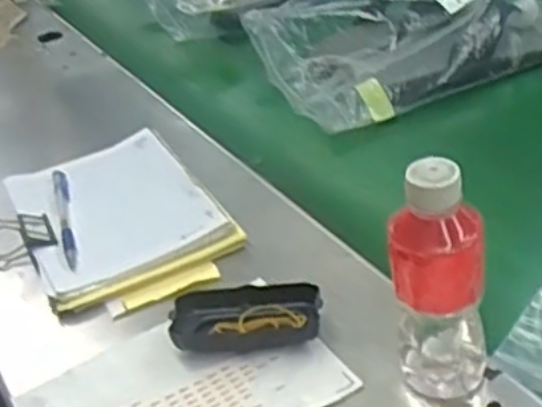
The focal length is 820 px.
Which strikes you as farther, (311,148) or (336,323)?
(311,148)

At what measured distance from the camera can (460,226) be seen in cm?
48.3

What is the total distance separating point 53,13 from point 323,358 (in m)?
0.927

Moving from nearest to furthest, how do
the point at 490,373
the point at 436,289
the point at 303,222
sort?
the point at 436,289 < the point at 490,373 < the point at 303,222

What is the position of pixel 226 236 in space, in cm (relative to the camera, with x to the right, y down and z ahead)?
(-3.8, 2.8, 71.2)

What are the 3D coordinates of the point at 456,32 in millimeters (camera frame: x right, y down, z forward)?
(210, -194, 919)

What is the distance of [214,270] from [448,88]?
0.371 m

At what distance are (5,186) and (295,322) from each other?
38.4cm

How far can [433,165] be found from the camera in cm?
47.2

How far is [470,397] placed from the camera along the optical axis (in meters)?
0.545

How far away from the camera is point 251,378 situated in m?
0.585

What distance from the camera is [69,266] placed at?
0.708 metres

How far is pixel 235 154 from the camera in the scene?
852 mm

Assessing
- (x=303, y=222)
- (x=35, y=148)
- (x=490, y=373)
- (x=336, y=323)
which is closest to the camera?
(x=490, y=373)

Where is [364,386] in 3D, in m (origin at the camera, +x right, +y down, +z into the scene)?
(0.065, 0.128, 0.567)

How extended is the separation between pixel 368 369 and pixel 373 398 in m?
0.028

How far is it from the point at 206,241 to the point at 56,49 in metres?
0.564

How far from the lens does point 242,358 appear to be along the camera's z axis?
0.605 m

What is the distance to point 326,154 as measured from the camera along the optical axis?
863 millimetres

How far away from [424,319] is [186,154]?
398 millimetres

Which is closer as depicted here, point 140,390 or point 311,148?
point 140,390

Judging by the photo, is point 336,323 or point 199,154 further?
point 199,154

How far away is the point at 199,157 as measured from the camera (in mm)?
840
